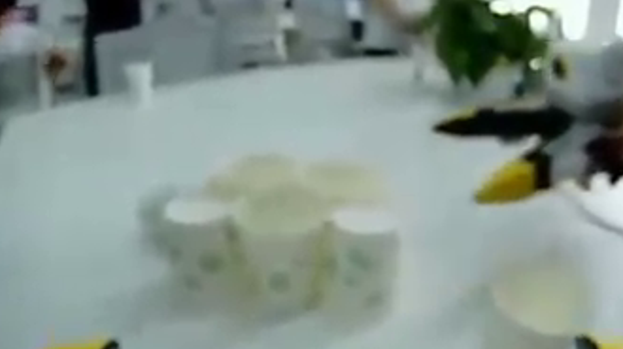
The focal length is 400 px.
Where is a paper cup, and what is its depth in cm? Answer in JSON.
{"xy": [361, 257], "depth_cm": 28.1}
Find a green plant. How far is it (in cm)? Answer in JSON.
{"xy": [478, 38], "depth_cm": 83.8}
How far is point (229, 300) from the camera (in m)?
0.316
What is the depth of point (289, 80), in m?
1.111
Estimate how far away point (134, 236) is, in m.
0.394
